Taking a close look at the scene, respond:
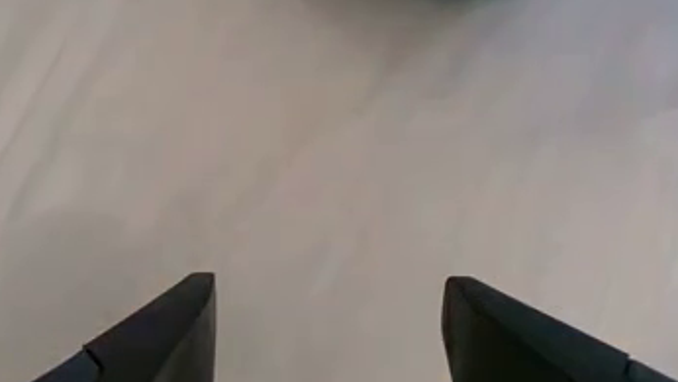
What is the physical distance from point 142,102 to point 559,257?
153 millimetres

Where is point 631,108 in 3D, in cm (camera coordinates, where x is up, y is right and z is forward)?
(3.1, 10.9, 25.5)

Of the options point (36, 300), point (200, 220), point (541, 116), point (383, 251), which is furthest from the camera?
point (541, 116)

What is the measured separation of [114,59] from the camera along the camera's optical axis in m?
0.18

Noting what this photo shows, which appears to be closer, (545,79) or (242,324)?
(242,324)

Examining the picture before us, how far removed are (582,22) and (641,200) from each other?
0.230ft

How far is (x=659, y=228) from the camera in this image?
25.4cm

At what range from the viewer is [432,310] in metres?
0.21

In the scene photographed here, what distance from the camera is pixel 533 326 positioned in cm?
8.7

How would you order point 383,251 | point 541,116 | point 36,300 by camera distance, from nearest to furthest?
1. point 36,300
2. point 383,251
3. point 541,116

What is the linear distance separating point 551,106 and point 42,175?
17.5 cm

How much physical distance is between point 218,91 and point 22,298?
8.2 cm

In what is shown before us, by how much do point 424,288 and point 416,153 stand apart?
44mm

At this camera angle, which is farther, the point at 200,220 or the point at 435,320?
the point at 435,320

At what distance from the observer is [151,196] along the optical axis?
7.00 inches

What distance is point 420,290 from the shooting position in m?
0.21

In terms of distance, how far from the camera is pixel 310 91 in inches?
7.93

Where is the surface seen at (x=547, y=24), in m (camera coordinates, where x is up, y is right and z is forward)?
(0.061, 0.075, 0.243)

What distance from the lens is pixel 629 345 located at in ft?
0.80

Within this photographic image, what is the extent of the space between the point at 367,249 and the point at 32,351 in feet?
0.34

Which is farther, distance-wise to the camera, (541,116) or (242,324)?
(541,116)

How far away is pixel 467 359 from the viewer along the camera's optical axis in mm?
94

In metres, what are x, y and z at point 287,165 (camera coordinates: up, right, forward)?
(0.008, -0.017, 0.196)
